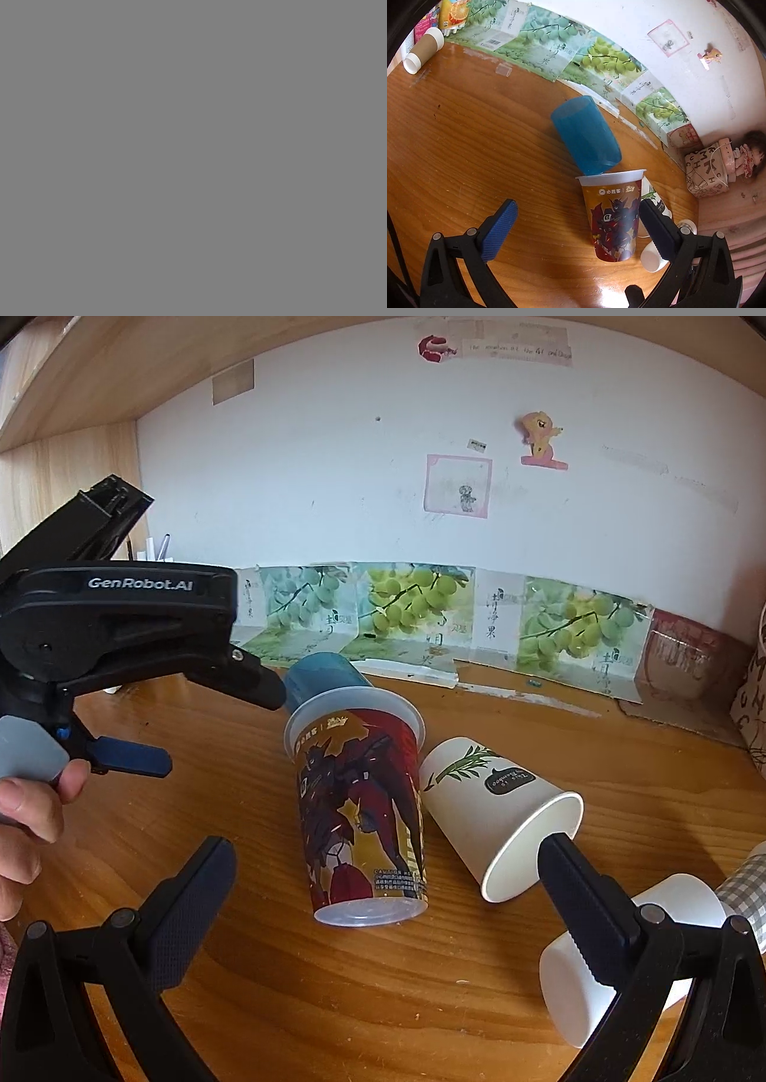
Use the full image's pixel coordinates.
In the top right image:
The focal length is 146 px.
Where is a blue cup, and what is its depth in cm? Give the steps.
Location: (584, 135)
Opposite edges: (566, 100), (607, 170)
Span in pixels = √((607 − 566)² + (170 − 100)²) = 81 px
Physical span ≈ 10.1 cm
Distance from the camera = focal length × physical span / span in pixels = 146 × 10.1 / 81 = 18.2 cm
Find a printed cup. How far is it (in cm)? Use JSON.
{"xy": [613, 216], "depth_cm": 14.4}
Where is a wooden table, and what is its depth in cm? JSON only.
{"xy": [458, 142], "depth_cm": 13.9}
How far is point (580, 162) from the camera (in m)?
0.190
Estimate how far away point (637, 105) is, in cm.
36.4
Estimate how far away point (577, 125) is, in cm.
17.7
